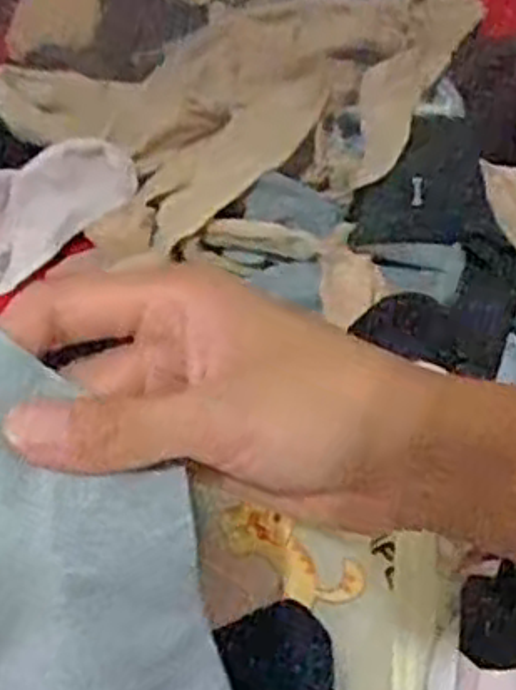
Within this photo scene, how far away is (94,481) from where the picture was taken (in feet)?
1.059

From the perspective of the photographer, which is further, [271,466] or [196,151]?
[196,151]

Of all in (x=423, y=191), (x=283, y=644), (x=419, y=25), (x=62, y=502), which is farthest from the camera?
(x=419, y=25)

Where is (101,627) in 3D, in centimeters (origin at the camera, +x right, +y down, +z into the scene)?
(-4.9, 8.9, 33.1)

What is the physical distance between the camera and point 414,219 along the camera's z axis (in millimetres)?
626

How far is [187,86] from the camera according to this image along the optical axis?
2.318 feet

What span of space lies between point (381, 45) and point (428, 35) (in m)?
0.047

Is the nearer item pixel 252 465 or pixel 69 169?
pixel 252 465

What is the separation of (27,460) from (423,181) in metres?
0.390

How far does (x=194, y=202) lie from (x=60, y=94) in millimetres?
139

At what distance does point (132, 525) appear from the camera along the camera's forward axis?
1.076 feet

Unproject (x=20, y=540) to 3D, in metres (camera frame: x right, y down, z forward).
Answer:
(-0.070, 0.058, 0.314)

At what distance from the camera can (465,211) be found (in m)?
0.624

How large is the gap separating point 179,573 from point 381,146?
414 millimetres

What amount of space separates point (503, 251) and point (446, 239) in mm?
34

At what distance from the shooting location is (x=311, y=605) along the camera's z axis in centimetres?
54.5

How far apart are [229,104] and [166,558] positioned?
0.418 meters

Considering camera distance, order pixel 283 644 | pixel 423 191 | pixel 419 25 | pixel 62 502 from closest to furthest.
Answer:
pixel 62 502
pixel 283 644
pixel 423 191
pixel 419 25

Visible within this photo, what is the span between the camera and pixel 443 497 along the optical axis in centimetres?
34.4

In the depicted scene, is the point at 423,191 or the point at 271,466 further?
the point at 423,191

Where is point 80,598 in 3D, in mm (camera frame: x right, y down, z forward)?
(-54, 78, 323)

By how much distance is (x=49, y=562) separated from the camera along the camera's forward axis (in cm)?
31.7

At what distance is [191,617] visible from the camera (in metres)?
0.348
